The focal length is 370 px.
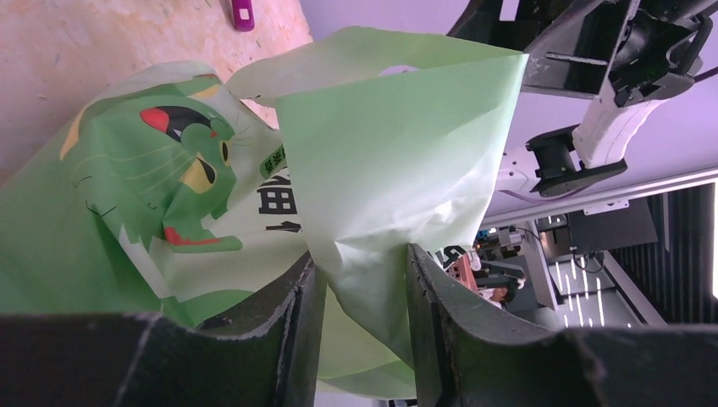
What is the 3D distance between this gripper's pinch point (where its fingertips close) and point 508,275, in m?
1.529

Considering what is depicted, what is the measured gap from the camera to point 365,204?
0.123 meters

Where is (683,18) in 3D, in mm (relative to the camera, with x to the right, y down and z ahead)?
(258, -150, 293)

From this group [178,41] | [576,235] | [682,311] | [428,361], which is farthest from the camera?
[682,311]

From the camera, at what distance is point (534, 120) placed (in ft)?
2.640

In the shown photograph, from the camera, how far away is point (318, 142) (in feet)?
0.371

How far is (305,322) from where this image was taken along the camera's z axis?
91mm

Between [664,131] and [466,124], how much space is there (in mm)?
908

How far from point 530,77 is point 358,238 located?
0.599ft

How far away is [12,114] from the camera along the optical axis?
20.0cm

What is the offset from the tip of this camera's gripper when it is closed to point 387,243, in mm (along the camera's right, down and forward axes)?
(8, -5, -19)

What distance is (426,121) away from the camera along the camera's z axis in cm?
11.8

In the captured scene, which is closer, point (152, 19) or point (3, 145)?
point (3, 145)

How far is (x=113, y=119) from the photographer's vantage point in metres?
0.136

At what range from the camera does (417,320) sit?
100 mm

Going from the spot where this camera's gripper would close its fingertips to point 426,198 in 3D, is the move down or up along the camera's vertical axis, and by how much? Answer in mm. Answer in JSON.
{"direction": "up", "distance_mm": 21}

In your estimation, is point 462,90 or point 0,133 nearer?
point 462,90

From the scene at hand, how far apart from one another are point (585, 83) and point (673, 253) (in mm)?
4909

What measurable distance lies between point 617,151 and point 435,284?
1.813ft

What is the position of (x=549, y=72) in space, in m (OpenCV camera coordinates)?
(0.123, -0.087, 0.242)

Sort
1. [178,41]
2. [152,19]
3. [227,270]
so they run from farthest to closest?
[178,41], [152,19], [227,270]

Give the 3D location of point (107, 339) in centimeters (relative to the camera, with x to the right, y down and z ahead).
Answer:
(-2.3, 1.2, 3.2)

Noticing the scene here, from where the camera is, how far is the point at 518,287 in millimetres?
1527

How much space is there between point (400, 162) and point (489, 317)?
61 millimetres

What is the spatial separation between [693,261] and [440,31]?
14.376 ft

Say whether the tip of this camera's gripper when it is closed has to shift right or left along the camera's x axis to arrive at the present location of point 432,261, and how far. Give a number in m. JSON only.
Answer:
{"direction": "right", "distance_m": 0.022}
